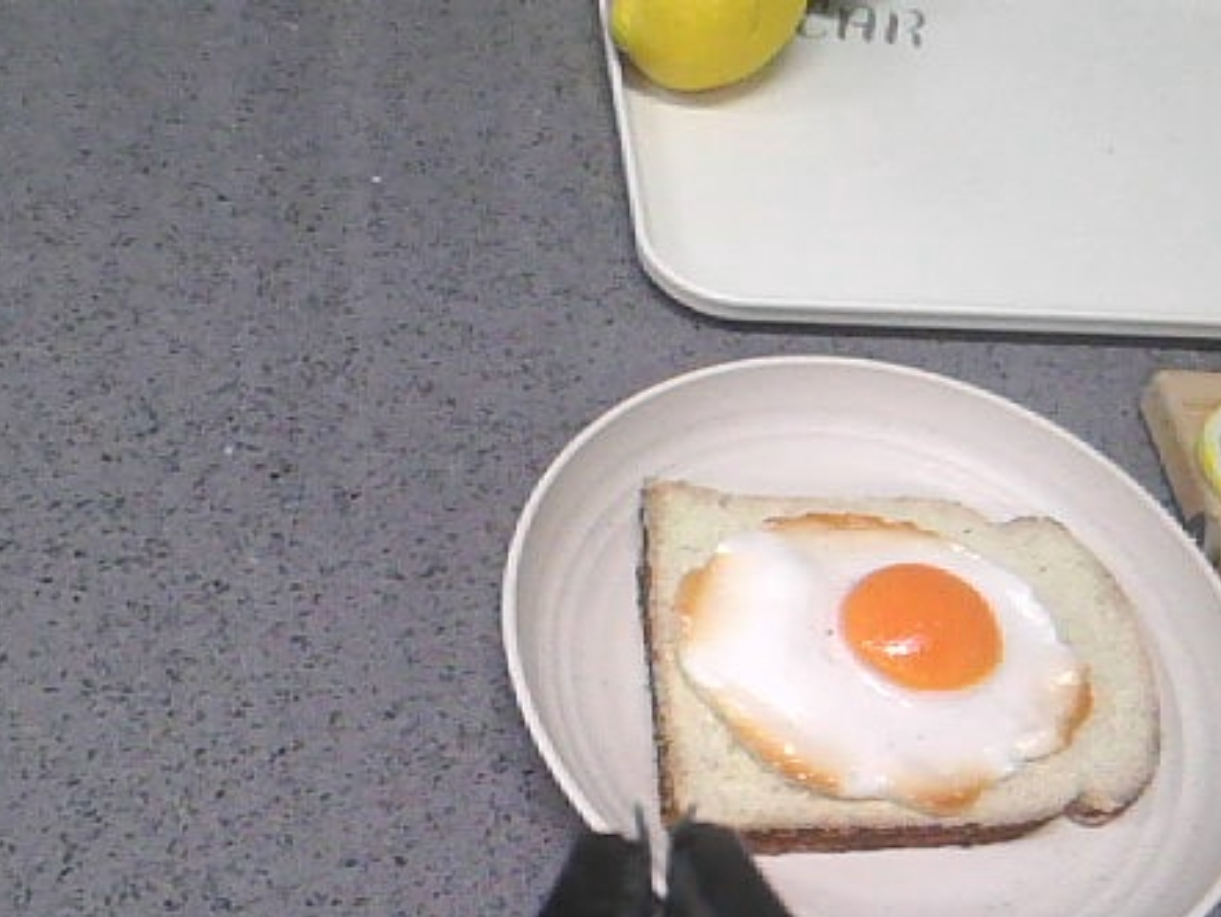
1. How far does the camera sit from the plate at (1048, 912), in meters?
0.325 m
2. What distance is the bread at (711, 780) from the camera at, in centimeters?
31.9 cm
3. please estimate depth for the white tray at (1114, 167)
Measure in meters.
0.535 m
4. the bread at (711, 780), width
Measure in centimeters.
13.4 cm
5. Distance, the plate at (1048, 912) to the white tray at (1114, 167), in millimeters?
333 mm
